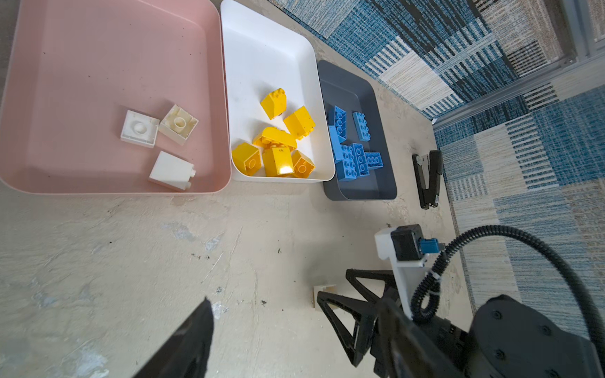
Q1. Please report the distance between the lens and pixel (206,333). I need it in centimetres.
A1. about 8.7 centimetres

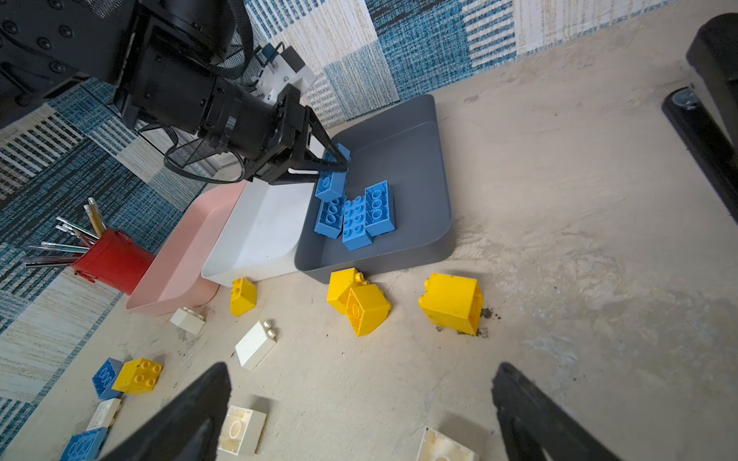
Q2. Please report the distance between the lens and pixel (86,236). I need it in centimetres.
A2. about 53.5 centimetres

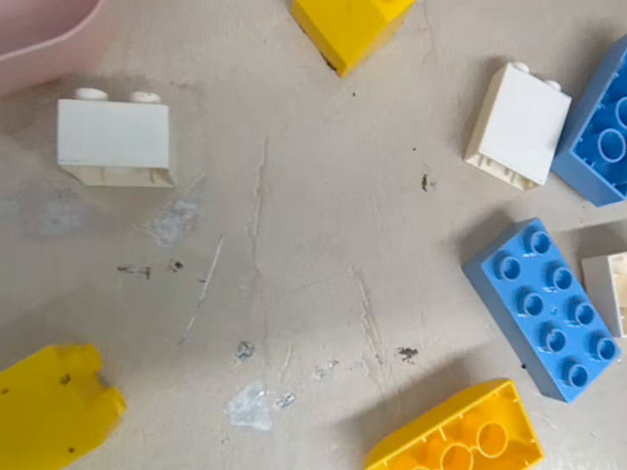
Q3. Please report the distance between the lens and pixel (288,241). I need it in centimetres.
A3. about 22.4 centimetres

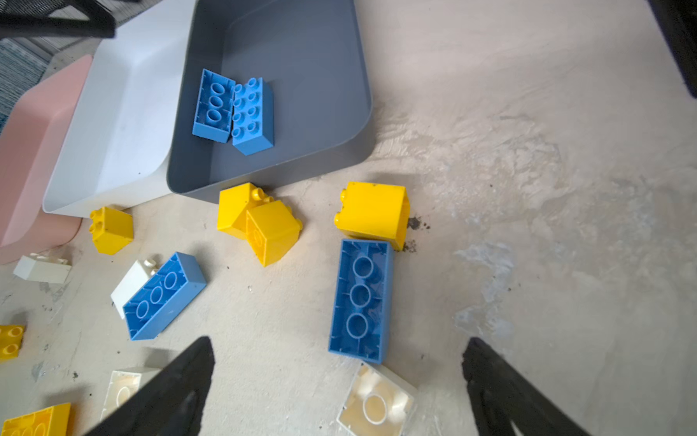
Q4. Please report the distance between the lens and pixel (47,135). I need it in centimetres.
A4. about 41.6 centimetres

